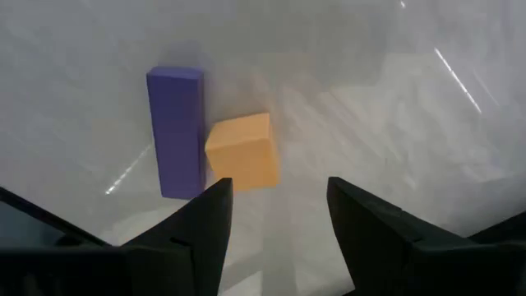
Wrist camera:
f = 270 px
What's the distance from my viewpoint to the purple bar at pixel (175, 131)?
around 5.2 inches
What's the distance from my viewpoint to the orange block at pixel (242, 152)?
around 4.8 inches
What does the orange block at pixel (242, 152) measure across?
around 1.2 inches
